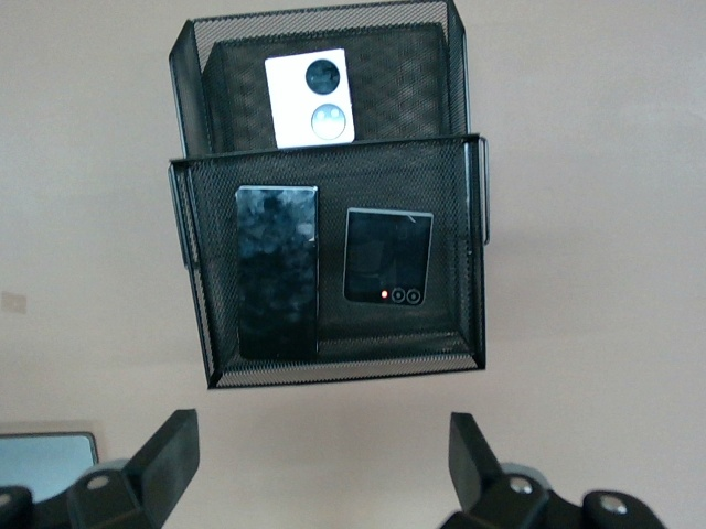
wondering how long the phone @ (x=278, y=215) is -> 157 millimeters
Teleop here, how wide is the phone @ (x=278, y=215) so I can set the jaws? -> 71 millimeters
